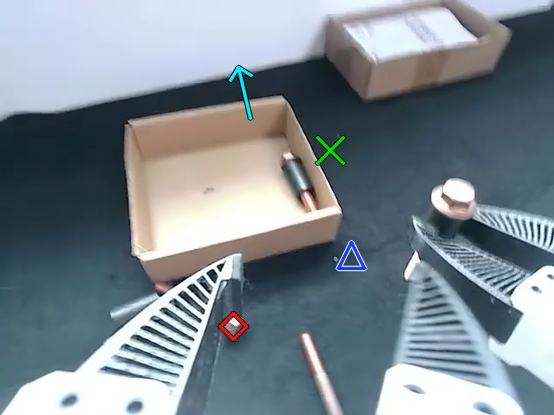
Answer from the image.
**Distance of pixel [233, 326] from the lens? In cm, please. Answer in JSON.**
{"estimate_cm": 27.6}

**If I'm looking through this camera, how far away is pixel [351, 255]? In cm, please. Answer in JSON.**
{"estimate_cm": 31.6}

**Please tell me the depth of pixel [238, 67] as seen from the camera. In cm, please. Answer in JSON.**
{"estimate_cm": 48.9}

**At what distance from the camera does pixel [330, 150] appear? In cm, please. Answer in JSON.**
{"estimate_cm": 39.5}

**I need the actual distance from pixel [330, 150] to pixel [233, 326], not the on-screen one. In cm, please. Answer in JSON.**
{"estimate_cm": 20.2}

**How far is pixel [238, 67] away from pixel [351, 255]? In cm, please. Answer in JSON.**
{"estimate_cm": 29.1}

